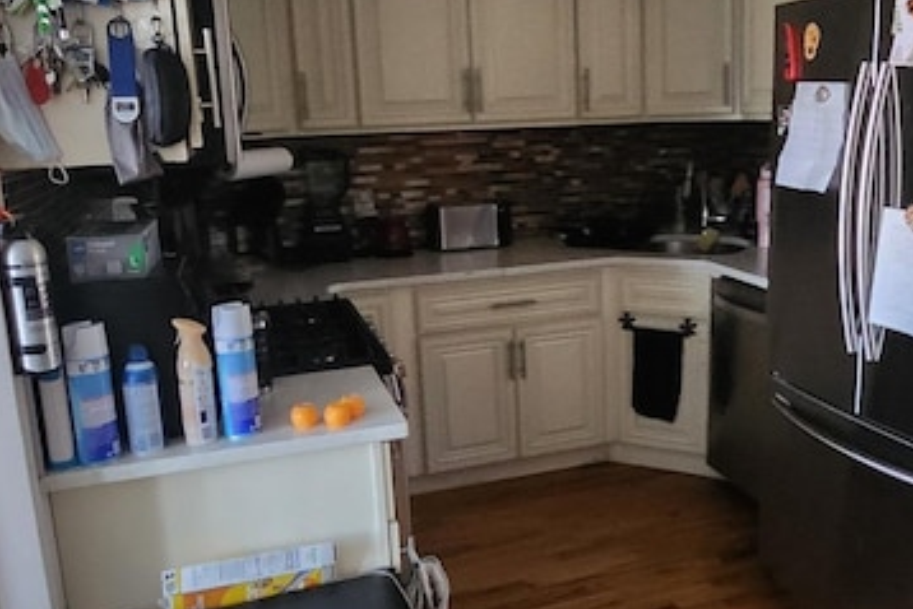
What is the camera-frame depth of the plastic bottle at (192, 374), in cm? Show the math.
Edges: (190, 319), (200, 446)
True size parallel to the image plane ~ 22.4 cm
Size in the image = sqrt((200 - 190)**2 + (446 - 319)**2) = 127 px
Focal length ~ 860 px
Depth = focal length * true size / size in the image = 860 * 22.4 / 127 = 151.7 cm
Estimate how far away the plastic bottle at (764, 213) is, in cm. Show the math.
Edges: (764, 164), (761, 253)
True size parallel to the image plane ~ 33.0 cm
Size in the image = sqrt((764 - 761)**2 + (253 - 164)**2) = 89 px
Depth = focal length * true size / size in the image = 860 * 33.0 / 89 = 318.9 cm
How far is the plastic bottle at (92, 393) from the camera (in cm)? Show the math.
Edges: (81, 321), (101, 464)
True size parallel to the image plane ~ 24.3 cm
Size in the image = sqrt((101 - 81)**2 + (464 - 321)**2) = 144 px
Depth = focal length * true size / size in the image = 860 * 24.3 / 144 = 145.1 cm
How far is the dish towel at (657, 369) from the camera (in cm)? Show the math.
Edges: (658, 326), (650, 421)
True size parallel to the image plane ~ 35.9 cm
Size in the image = sqrt((658 - 650)**2 + (421 - 326)**2) = 95 px
Depth = focal length * true size / size in the image = 860 * 35.9 / 95 = 325.0 cm
